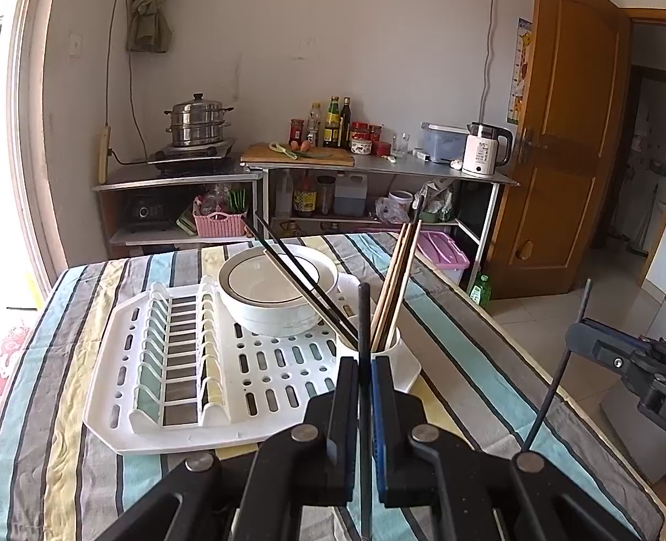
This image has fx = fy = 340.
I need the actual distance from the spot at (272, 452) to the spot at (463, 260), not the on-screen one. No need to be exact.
156 cm.

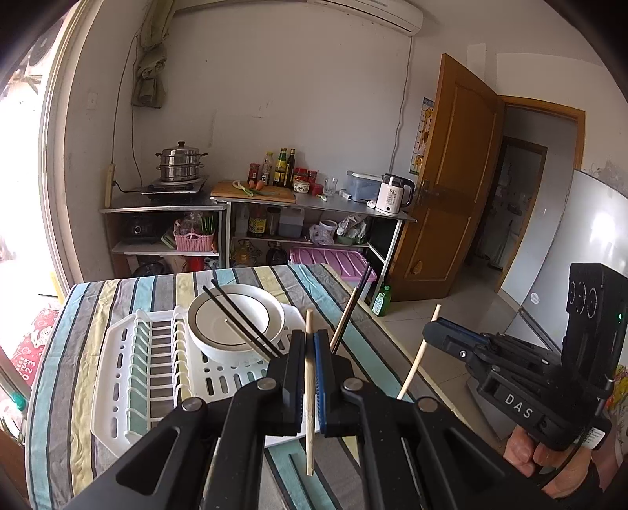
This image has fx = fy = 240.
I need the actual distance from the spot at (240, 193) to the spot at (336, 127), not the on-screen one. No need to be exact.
85 cm.

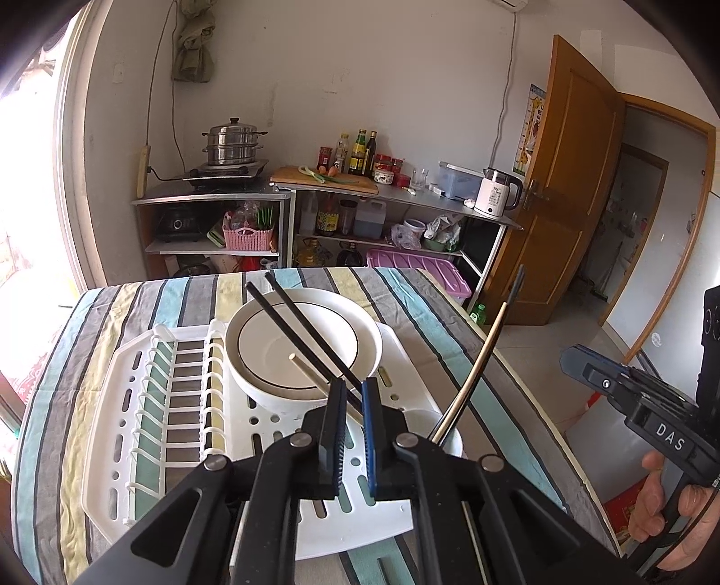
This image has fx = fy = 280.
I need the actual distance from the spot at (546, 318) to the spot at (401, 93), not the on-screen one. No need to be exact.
189 cm.

